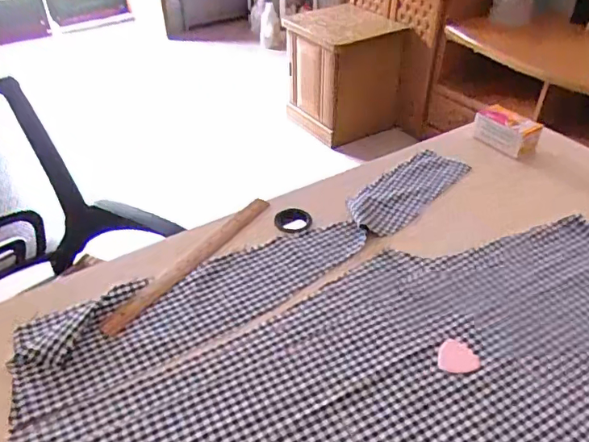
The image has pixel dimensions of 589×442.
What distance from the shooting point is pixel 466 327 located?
2.045 ft

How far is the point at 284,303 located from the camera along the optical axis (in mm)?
658

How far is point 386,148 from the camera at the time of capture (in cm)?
241.7

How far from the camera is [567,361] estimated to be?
0.591 metres

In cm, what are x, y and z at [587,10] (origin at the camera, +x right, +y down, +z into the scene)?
(117.8, -84.4, 203.7)

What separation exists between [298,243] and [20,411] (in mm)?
400

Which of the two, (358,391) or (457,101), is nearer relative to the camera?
(358,391)

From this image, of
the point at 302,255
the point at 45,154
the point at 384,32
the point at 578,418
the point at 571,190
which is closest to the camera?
the point at 578,418

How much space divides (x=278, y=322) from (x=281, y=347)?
0.038 metres

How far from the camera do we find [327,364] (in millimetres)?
584

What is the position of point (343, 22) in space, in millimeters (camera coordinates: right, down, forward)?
(193, -785, 2002)

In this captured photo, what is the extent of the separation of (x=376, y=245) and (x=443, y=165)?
262mm

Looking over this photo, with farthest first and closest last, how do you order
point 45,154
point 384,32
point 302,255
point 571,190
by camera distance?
point 384,32 → point 45,154 → point 571,190 → point 302,255

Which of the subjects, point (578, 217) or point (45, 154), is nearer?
point (578, 217)

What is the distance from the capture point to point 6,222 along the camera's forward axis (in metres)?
1.002

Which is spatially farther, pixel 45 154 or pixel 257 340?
pixel 45 154

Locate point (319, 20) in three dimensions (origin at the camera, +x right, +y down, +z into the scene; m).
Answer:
(0.101, -0.794, 2.008)

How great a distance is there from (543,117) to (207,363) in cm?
173.2

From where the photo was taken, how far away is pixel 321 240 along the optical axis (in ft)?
2.461

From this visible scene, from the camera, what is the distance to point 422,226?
797 mm

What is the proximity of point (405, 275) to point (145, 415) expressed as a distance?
1.217 feet

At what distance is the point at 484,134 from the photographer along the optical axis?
36.34 inches

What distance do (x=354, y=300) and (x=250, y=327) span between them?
141 millimetres
